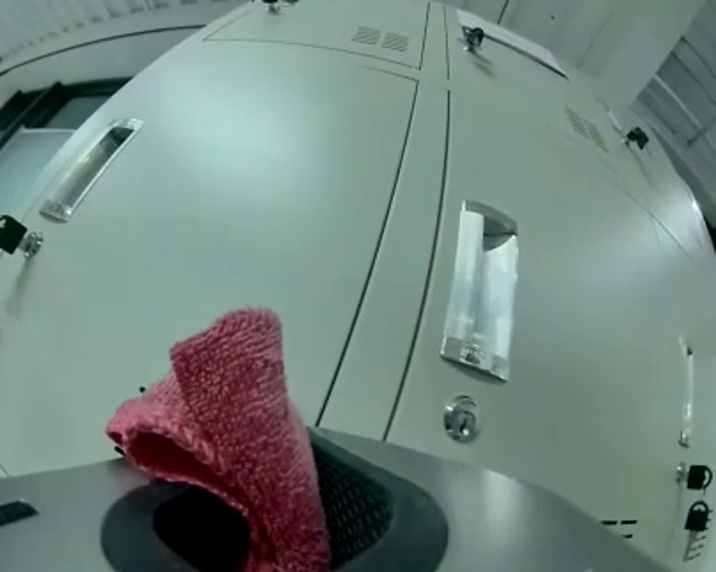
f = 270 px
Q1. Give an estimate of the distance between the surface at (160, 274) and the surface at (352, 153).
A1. 143 mm

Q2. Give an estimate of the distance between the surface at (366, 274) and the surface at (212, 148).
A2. 137 mm

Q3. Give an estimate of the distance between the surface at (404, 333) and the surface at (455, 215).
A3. 85 mm

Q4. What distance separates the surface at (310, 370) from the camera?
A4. 118 mm

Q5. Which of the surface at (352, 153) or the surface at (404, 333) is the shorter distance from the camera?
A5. the surface at (404, 333)

